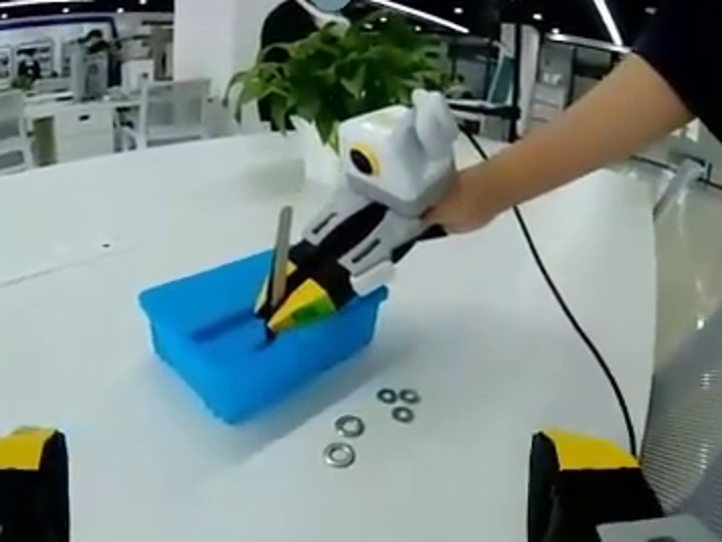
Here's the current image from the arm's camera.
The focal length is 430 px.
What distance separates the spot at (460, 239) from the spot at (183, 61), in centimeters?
368.4 centimeters or so.
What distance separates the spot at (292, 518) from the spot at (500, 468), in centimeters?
13.7 centimeters or so.
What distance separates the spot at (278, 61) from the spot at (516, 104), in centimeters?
155.2 centimeters or so.
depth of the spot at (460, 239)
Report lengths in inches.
The spot at (460, 239) sits about 24.4 inches away.
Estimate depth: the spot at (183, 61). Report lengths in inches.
About 129.8 inches.
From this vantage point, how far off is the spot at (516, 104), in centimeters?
Around 188.2 centimeters.
